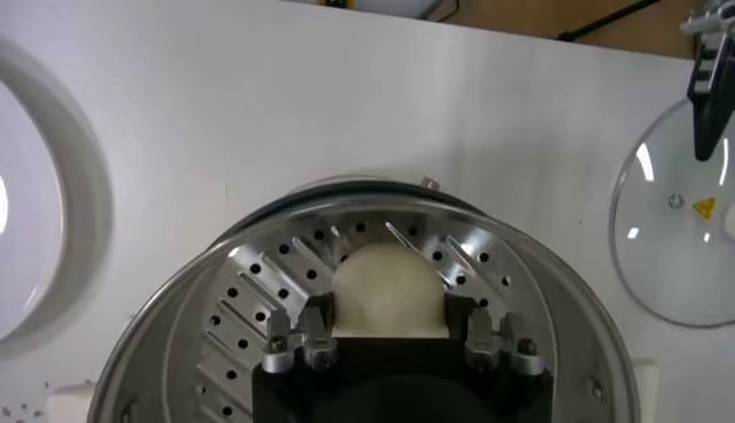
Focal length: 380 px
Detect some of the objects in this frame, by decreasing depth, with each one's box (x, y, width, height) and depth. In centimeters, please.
glass pot lid: [610, 101, 125, 225], 44.5 cm
white plate: [0, 82, 65, 257], 35.7 cm
metal steamer pot: [88, 179, 552, 244], 25.5 cm

